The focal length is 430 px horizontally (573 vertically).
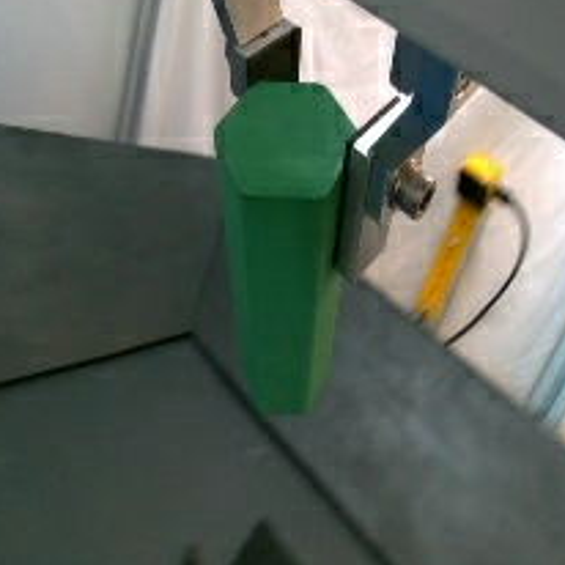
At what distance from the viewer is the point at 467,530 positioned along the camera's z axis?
45.1 cm

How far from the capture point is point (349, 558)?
448 millimetres

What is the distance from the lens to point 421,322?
0.61 meters

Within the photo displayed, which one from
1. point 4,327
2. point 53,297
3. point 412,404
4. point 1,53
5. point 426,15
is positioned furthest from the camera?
point 1,53

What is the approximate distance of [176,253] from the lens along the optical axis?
61.4 cm

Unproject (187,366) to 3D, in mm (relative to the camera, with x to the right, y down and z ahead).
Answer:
(-126, 84, 572)

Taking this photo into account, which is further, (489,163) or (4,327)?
(489,163)

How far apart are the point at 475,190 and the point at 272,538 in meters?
0.39

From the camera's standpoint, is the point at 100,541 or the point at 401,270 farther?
the point at 401,270

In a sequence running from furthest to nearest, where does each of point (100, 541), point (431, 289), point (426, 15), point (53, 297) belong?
point (431, 289)
point (53, 297)
point (100, 541)
point (426, 15)

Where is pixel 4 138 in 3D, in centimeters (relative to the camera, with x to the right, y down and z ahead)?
(-29.8, -11.6, 45.7)

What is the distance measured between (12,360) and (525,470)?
0.55 metres

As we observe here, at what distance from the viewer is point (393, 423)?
51.1cm

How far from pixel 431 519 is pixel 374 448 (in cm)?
8.3

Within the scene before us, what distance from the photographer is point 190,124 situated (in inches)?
36.27

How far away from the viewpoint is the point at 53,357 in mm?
466

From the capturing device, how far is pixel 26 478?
371mm

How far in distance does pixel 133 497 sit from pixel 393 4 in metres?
0.41

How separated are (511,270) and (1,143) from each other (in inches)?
24.87

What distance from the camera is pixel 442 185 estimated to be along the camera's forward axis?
630mm

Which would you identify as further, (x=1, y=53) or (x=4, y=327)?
(x=1, y=53)

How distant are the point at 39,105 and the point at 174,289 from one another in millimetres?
555

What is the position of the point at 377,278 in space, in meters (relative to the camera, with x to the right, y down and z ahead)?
(0.149, -0.005, 0.678)
